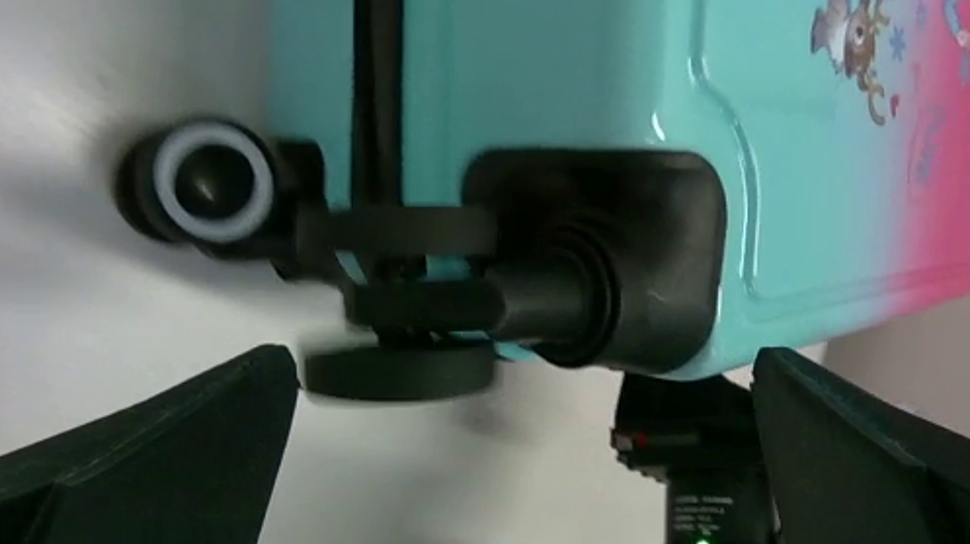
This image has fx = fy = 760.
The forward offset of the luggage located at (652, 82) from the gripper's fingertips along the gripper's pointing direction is 7.2 cm.
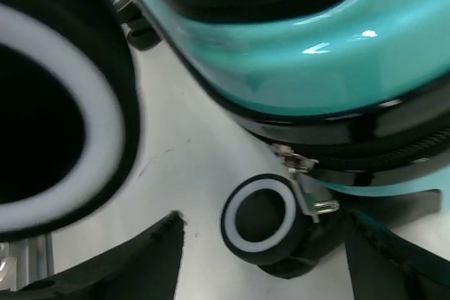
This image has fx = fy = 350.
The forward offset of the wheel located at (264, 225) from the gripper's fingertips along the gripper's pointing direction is 2.4 cm.
